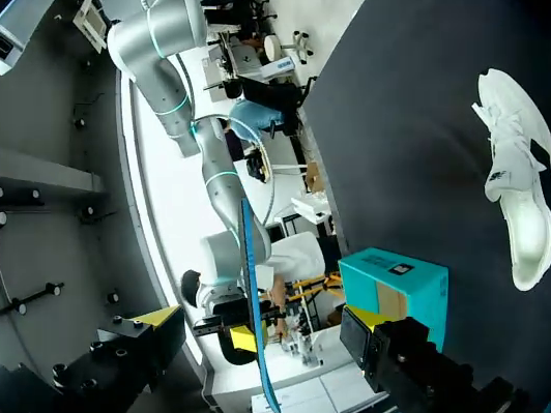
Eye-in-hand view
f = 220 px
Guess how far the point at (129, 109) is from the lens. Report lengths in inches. around 105.4 in
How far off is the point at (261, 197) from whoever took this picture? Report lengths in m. around 3.119 m
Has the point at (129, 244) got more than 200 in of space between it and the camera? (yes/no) no
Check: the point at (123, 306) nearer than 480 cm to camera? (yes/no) yes
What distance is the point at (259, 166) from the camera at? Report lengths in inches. around 106.6 in
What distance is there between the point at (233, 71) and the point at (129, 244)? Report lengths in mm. around 2865 mm
